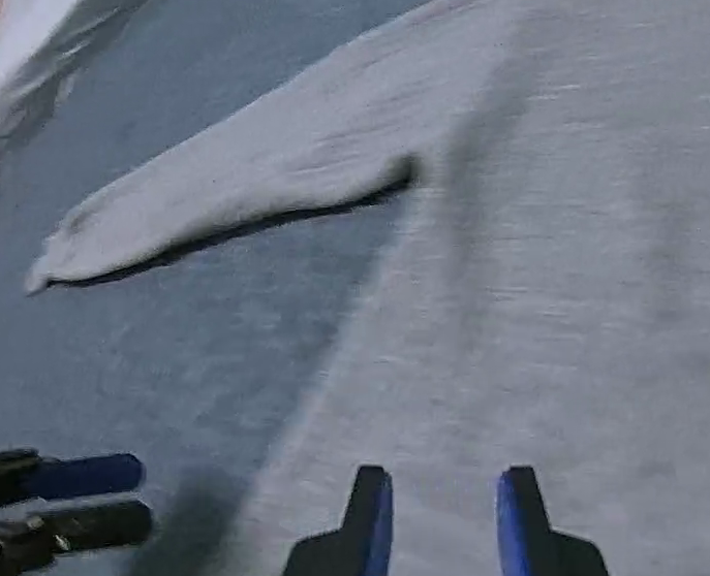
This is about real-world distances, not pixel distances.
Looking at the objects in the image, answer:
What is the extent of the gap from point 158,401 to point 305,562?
0.362 m

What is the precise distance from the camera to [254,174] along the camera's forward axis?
47.4 centimetres

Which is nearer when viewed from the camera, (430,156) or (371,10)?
(430,156)

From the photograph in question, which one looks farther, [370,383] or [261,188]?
[261,188]

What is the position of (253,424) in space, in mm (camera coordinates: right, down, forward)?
(-60, 79, 364)

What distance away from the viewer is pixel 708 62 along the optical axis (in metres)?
0.294

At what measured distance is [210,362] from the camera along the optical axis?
0.415 meters

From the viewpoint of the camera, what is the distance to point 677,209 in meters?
0.266

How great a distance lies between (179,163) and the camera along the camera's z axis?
557 millimetres

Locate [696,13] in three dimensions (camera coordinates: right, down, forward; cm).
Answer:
(19.6, -16.8, 31.4)

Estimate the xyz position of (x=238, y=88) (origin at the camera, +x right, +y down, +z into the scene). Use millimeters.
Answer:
(-117, -194, 594)

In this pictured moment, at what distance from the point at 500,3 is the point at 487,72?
0.075m

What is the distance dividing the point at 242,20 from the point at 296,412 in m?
0.519

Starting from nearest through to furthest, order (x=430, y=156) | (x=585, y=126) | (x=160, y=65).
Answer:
(x=585, y=126) < (x=430, y=156) < (x=160, y=65)

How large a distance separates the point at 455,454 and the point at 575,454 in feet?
0.185

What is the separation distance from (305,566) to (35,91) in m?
1.069

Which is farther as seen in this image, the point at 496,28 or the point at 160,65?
the point at 160,65

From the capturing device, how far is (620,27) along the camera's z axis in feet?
1.116

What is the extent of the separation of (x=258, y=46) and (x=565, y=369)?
0.494m

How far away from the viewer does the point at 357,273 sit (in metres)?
0.375

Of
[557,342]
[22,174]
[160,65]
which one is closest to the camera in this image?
[557,342]

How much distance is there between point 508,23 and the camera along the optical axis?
39.4 centimetres

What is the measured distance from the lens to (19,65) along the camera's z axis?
35.55 inches
